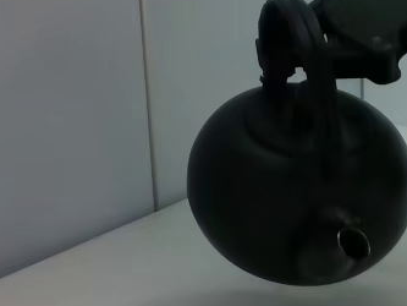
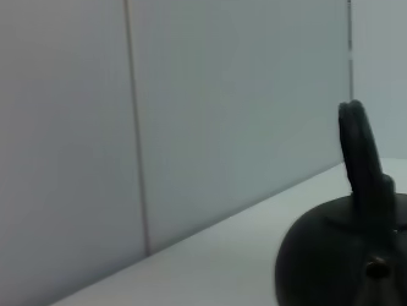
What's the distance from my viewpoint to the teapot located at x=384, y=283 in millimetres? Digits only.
407
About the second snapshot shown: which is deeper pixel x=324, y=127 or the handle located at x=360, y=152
pixel x=324, y=127
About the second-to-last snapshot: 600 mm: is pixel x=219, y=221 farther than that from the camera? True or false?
false
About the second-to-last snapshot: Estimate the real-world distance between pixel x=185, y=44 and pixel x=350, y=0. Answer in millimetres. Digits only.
285
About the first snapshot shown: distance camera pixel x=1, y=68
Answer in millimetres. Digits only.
541
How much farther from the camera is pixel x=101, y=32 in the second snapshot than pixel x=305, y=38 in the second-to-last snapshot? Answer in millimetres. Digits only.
253
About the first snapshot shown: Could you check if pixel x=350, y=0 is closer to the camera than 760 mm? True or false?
true
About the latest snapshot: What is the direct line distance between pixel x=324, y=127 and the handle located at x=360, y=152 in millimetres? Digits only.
483
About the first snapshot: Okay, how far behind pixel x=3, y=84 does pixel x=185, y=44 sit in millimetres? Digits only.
139
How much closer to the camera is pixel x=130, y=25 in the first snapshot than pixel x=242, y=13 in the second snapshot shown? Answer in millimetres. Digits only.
119
